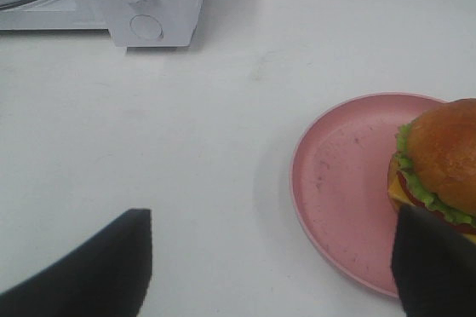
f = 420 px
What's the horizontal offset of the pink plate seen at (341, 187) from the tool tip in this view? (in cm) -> 6.9 cm right
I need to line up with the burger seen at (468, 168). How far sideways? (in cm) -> 14.1 cm right
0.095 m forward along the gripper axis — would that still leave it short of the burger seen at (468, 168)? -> yep
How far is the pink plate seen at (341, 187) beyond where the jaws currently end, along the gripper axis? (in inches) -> 9.8 in
